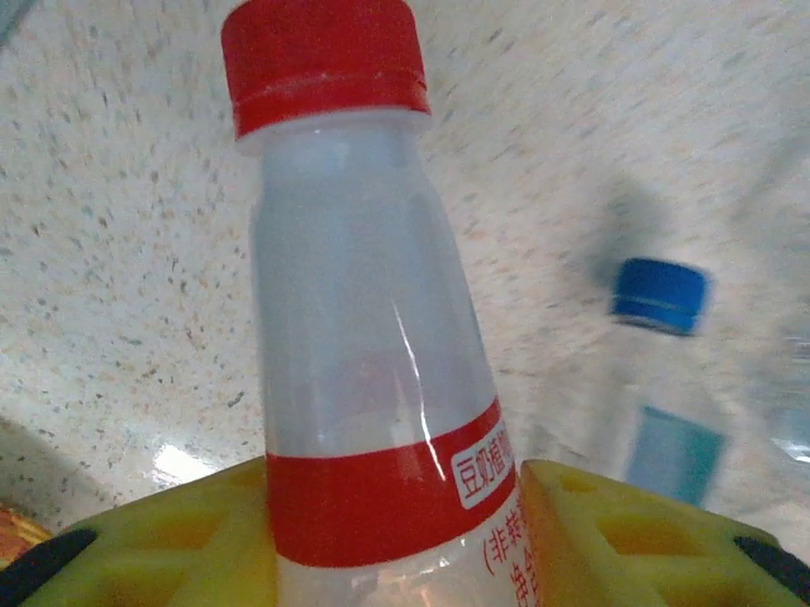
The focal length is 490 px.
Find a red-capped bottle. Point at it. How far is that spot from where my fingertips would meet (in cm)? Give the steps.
Where the fingertips would meet: pixel (411, 483), depth ≈ 9.3 cm
Red-capped bottle: pixel (361, 367), depth ≈ 6.9 cm
Forward = object depth − fingertip depth = 6.9 − 9.3 = -2.4 cm
Right of the fingertips ≈ -0.7 cm
Down from the fingertips ≈ -2.5 cm
Distance = √(forward² + right² + down²) = √((-2.4)² + (-0.7)² + (-2.5)²) = 3.5 cm
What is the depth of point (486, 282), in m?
0.197
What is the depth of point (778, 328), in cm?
21.6
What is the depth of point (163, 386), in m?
0.184
